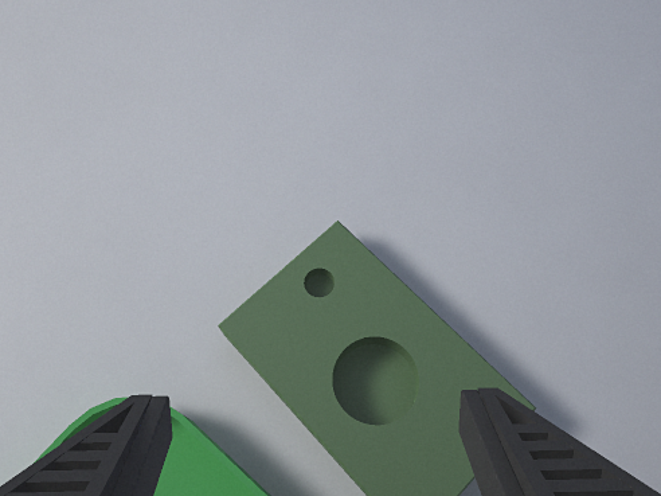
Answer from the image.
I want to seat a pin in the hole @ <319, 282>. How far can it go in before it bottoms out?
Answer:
0.5cm.
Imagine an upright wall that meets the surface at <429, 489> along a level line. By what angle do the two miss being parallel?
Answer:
90°.
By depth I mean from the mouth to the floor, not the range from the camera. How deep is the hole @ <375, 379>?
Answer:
0.9cm.
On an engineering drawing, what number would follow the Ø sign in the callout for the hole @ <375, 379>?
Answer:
2.3cm.
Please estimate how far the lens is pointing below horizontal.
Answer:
68°.
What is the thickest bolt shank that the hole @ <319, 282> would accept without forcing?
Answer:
0.9cm.
